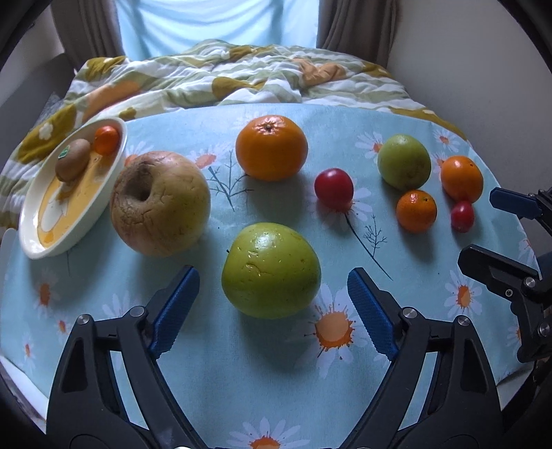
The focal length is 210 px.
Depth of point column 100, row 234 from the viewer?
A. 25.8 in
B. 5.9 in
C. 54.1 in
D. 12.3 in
B
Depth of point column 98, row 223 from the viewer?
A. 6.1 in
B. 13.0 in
A
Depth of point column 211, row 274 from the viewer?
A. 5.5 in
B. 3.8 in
A
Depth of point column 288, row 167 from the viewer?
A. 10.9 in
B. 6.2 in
B
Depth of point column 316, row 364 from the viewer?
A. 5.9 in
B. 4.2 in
B
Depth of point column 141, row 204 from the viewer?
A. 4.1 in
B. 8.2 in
A
